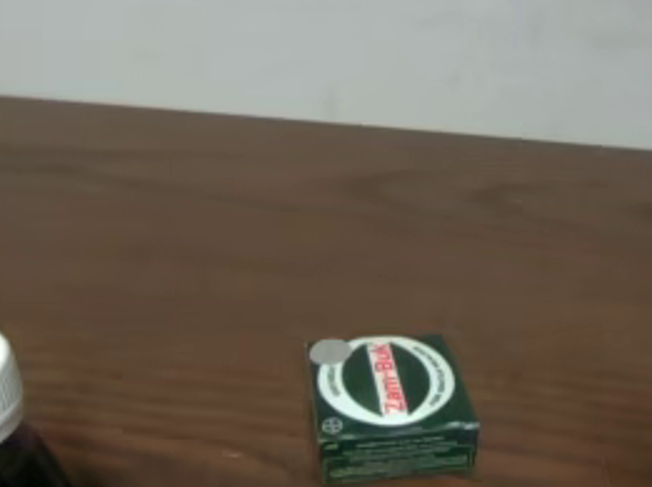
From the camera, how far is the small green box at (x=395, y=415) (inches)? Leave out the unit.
12.6

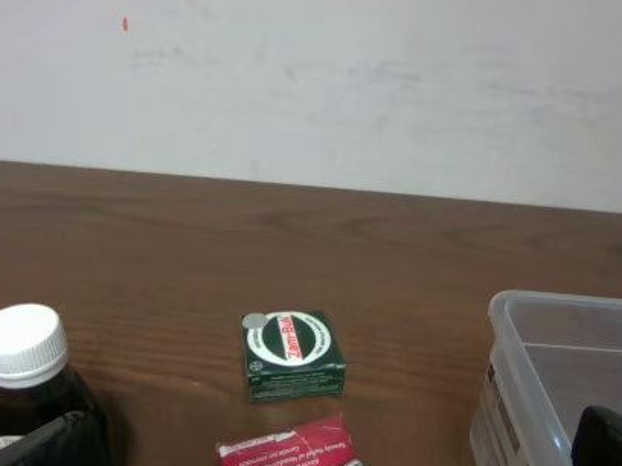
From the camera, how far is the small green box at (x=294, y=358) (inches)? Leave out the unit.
12.6

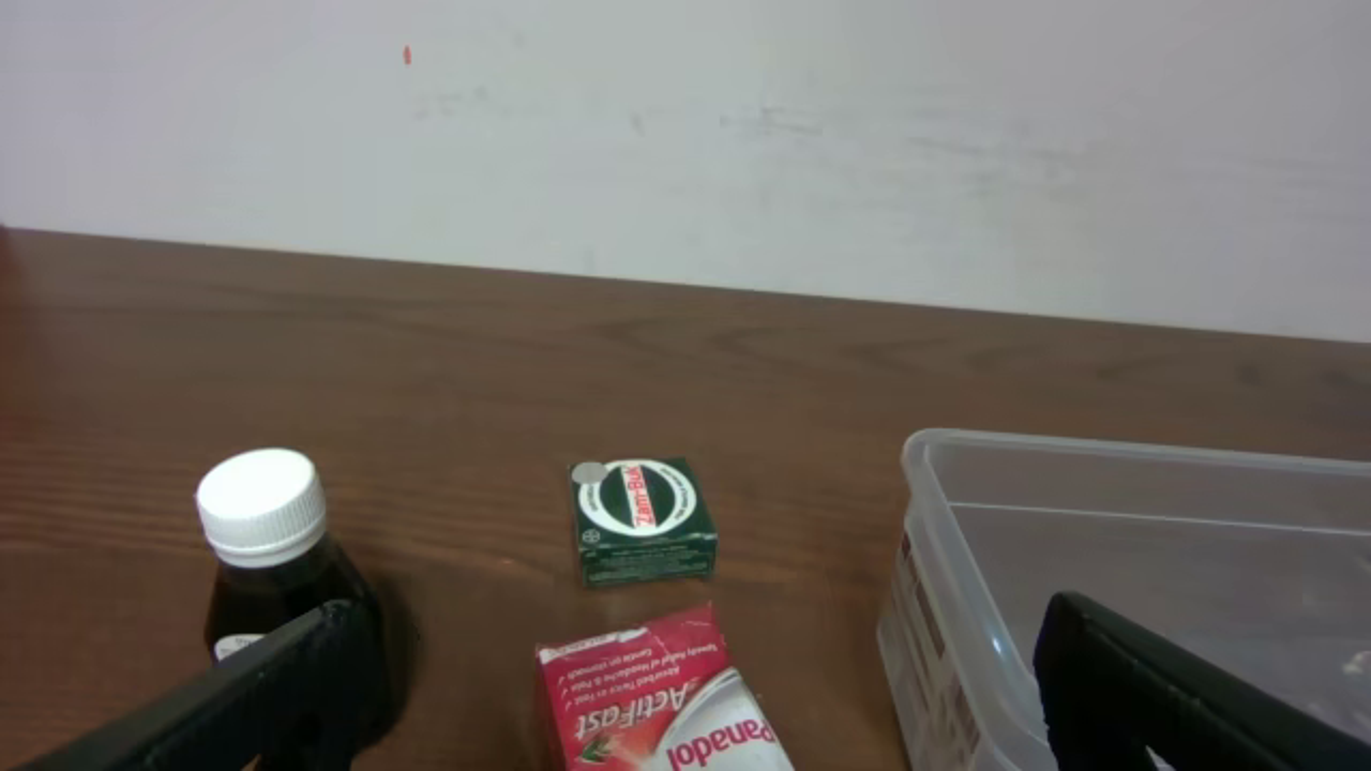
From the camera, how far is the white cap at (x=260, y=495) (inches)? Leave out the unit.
7.6

